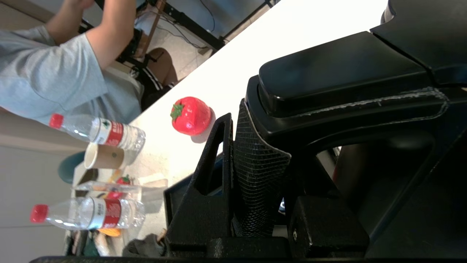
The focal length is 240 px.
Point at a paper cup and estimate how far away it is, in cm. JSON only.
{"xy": [104, 156], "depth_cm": 62.5}
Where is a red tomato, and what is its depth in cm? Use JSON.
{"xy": [190, 114], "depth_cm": 43.7}
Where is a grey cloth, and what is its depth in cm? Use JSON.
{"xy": [54, 80], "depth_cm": 70.2}
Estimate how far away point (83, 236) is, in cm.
72.5
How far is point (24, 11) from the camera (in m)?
2.36
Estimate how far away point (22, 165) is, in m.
1.65
